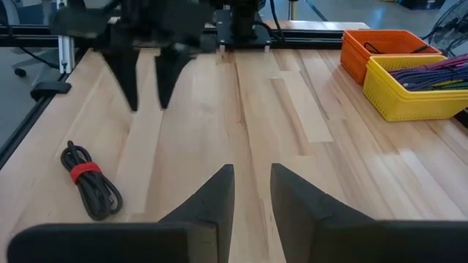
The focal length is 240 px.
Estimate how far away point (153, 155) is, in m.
0.336
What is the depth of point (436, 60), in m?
0.443
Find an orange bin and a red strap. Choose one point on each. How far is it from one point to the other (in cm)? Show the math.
Orange bin: at (387, 42), depth: about 53.2 cm
Red strap: at (82, 168), depth: about 28.5 cm
Offset across the image: about 58.9 cm
Depth offset = 53.2 - 28.5 = 24.7 cm
Distance = sqrt(offset across the image^2 + depth offset^2) = sqrt(58.9^2 + 24.7^2) = 63.9 cm
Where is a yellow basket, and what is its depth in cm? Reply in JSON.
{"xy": [402, 105], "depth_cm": 37.2}
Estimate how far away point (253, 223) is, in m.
0.275
